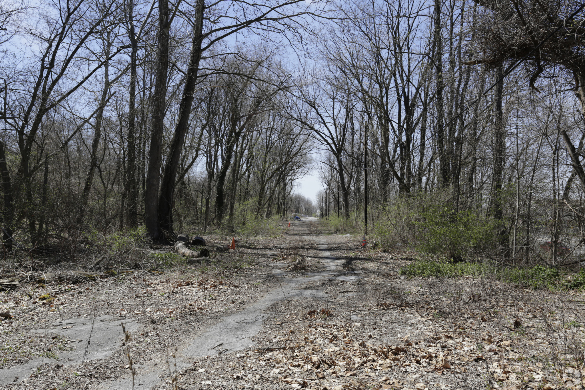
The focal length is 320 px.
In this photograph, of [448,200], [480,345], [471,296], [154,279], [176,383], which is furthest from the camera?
[448,200]

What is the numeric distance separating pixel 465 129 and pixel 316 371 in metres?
11.5

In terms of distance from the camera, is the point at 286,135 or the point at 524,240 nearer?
the point at 524,240

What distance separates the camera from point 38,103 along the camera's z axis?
9.93 m

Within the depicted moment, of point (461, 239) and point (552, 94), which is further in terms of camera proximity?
point (461, 239)

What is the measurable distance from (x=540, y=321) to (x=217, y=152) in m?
21.6

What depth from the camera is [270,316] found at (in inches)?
220

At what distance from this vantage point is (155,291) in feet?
22.8

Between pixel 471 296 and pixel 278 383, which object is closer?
pixel 278 383

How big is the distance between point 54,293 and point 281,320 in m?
4.65

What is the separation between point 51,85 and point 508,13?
12.7 meters

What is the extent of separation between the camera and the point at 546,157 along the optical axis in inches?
339

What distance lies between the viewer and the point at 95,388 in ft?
11.0

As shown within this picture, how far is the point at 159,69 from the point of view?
468 inches

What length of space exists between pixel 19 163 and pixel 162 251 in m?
4.69

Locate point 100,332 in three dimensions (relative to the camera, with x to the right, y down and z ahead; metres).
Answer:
(-2.84, 2.03, 4.76)

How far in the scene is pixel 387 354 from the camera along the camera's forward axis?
395cm

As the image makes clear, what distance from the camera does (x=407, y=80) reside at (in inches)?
582

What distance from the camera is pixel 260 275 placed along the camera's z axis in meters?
9.03

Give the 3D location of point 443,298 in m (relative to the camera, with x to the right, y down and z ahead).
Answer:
(2.90, 1.99, 6.18)

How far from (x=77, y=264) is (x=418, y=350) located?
773 centimetres

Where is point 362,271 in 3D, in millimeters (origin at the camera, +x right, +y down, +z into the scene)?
(2054, 2251, 9430)

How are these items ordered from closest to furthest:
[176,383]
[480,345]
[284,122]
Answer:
[176,383] → [480,345] → [284,122]
